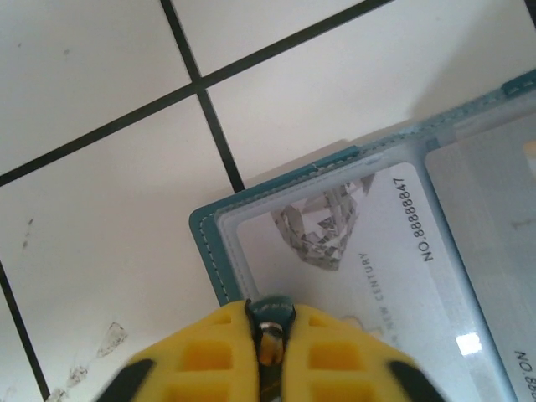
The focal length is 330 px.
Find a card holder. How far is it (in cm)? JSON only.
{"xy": [350, 230], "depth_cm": 9.2}
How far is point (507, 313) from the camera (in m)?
0.095
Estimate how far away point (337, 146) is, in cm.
10.4
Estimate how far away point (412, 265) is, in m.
0.092
